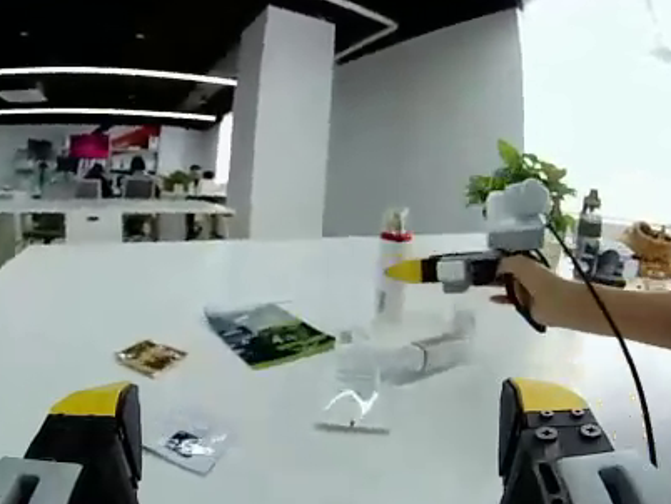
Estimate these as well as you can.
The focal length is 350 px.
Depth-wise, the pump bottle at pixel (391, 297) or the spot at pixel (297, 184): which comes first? pump bottle at pixel (391, 297)
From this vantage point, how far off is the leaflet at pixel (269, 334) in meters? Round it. 0.4
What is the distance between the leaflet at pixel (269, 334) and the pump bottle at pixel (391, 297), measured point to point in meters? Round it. 0.2
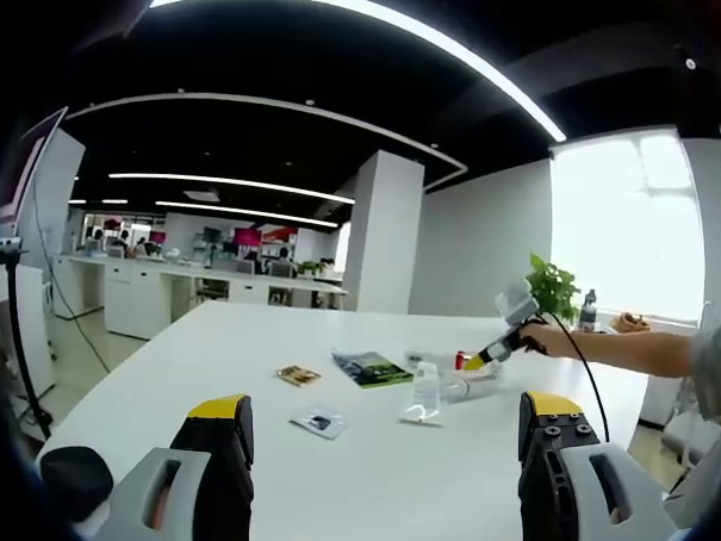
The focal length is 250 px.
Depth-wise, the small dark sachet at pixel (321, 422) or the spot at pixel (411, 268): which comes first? small dark sachet at pixel (321, 422)
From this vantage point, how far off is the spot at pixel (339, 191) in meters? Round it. 4.7
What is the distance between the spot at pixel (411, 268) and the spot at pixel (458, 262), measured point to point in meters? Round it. 0.7
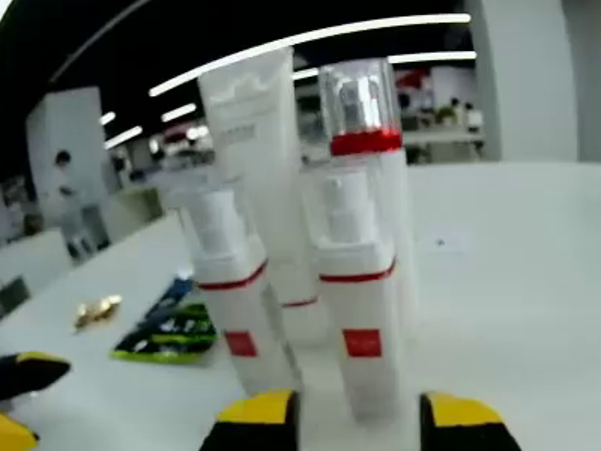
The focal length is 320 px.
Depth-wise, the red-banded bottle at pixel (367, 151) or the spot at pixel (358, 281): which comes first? spot at pixel (358, 281)
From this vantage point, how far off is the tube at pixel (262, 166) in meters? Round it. 0.2
